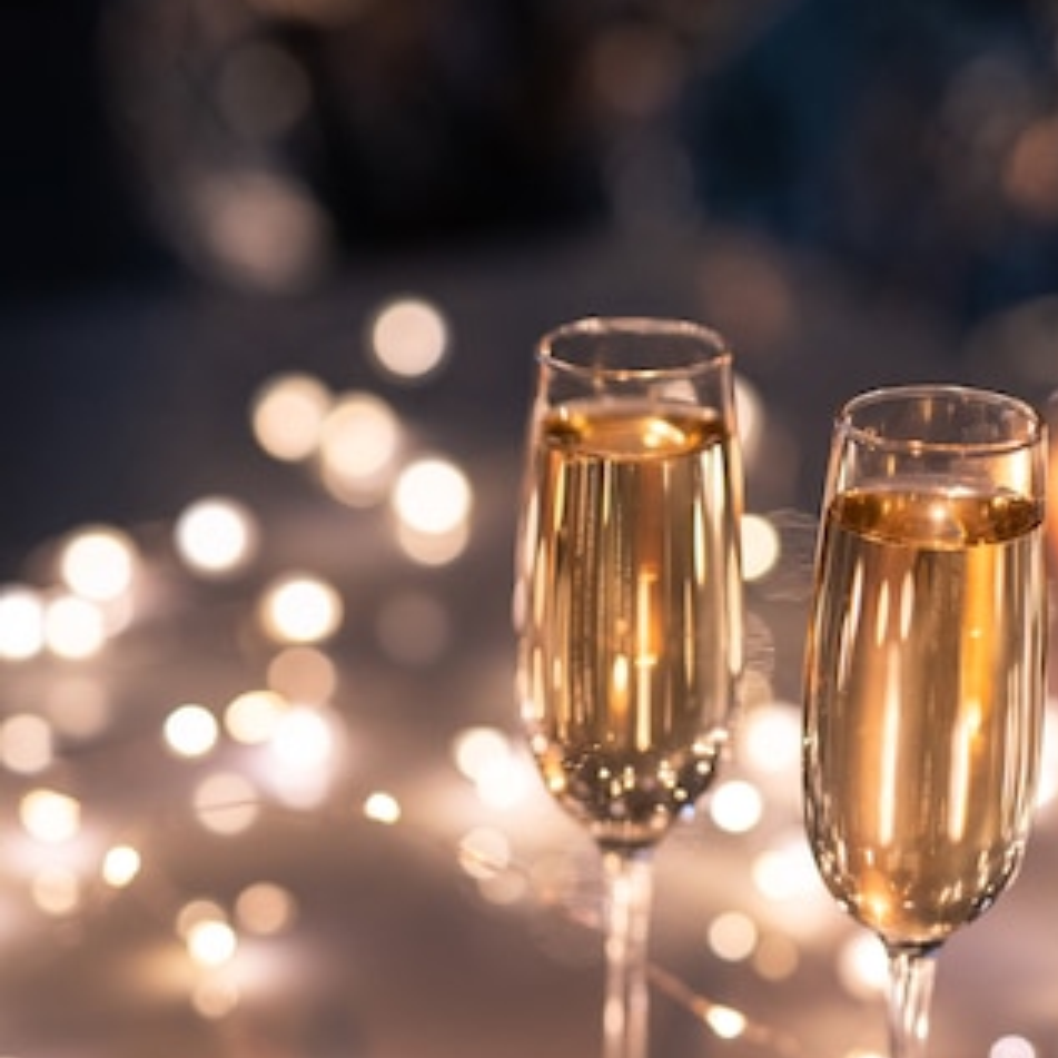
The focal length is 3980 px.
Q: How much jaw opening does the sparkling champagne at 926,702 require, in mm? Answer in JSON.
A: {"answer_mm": 48}
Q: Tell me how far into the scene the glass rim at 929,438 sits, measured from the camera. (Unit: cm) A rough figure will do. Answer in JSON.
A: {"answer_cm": 85}
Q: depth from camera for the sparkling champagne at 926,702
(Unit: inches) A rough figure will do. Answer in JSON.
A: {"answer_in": 32}
